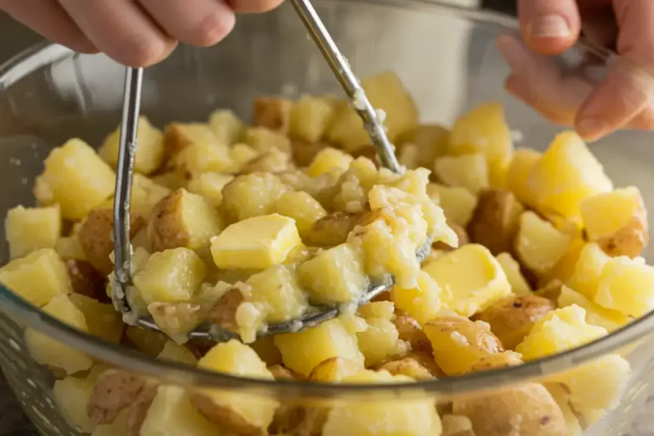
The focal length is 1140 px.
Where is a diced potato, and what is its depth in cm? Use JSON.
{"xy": [318, 346], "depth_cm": 37.0}
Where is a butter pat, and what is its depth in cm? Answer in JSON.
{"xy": [255, 242], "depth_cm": 37.7}
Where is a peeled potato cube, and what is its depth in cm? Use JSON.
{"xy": [559, 333], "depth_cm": 37.4}
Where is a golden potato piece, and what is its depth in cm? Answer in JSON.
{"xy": [515, 317], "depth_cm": 40.4}
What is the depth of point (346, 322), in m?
0.38
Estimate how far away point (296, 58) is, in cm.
59.5
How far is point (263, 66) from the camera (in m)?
0.60
